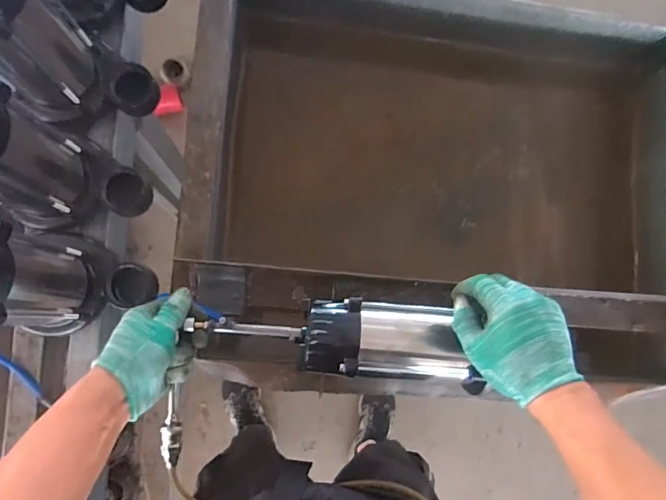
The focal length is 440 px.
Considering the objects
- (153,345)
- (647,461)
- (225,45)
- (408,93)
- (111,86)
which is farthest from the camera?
(408,93)

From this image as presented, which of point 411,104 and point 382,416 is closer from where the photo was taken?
point 411,104

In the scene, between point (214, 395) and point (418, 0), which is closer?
point (418, 0)

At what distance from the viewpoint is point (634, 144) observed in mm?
774

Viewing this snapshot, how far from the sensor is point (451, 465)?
1348mm

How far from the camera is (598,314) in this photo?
0.618m

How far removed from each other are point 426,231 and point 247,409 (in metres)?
0.744

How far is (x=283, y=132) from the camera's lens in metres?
0.796

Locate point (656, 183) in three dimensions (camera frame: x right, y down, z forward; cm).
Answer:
(53.3, -10.7, 72.0)

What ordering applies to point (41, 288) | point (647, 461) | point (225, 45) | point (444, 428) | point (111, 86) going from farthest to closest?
point (444, 428), point (225, 45), point (111, 86), point (41, 288), point (647, 461)

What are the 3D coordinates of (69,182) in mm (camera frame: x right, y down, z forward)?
(-308, -76, 536)

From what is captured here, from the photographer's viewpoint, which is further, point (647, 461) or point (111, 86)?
point (111, 86)

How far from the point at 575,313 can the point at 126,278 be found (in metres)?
0.605

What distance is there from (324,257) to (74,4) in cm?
49.2

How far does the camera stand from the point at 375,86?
79.3cm

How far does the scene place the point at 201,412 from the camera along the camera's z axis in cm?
128.4

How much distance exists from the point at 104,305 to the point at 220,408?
0.848m

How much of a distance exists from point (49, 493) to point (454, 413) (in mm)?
1245

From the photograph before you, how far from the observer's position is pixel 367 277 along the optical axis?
574mm

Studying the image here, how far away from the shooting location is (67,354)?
546mm

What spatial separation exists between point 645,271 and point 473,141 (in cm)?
36.3

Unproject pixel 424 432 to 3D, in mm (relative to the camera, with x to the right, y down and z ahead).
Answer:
(297, 594, 1369)

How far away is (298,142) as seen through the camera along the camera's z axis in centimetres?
80.2
